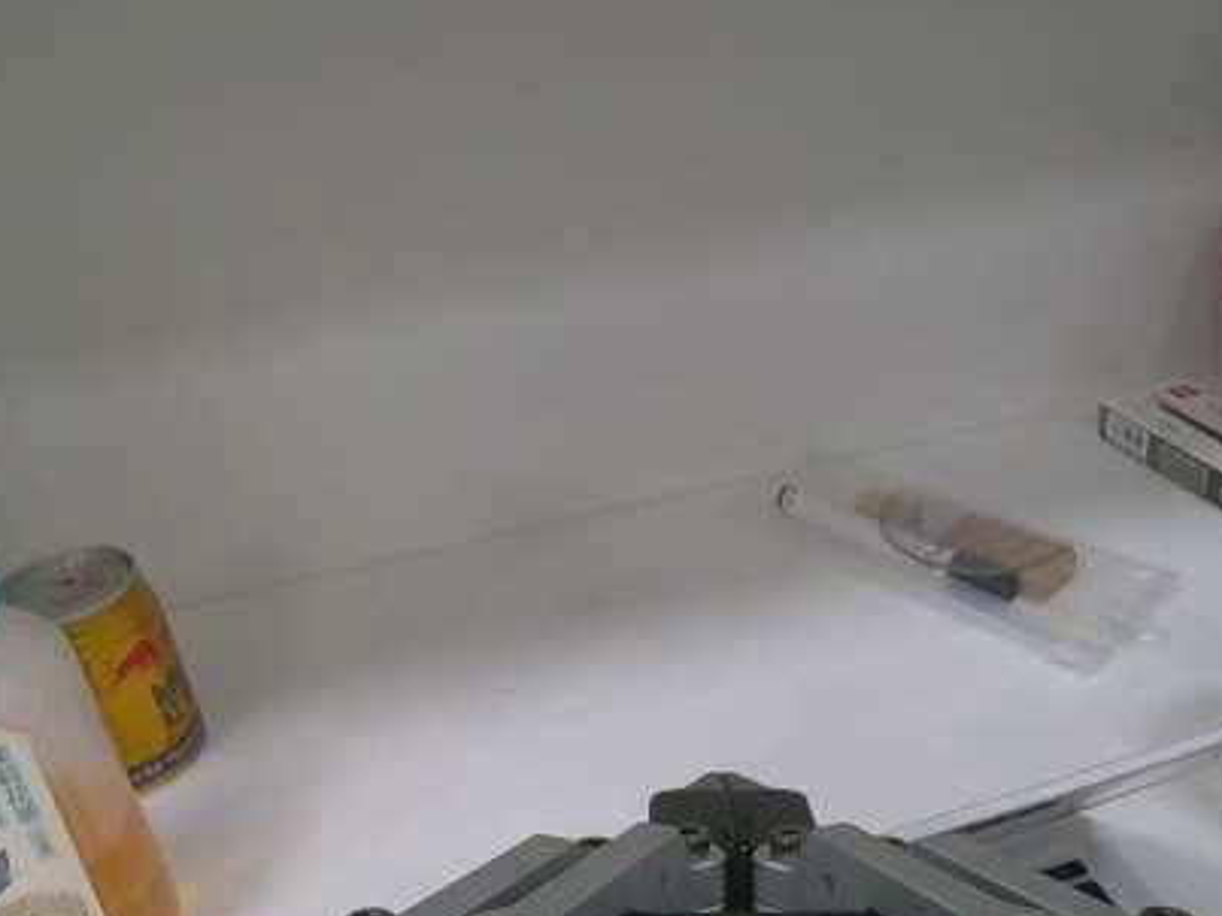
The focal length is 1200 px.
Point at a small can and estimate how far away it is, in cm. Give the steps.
Position in the image: (92, 592)
Edges: (51, 557), (193, 757)
Span in the image = √((193 − 51)² + (757 − 557)²) = 245 px
Real span ≈ 10.1 cm
Depth = focal length × real span / span in the image = 1200 × 10.1 / 245 = 49.5 cm
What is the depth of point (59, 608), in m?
0.46
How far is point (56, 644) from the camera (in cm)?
37.0
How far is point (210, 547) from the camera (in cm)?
61.1
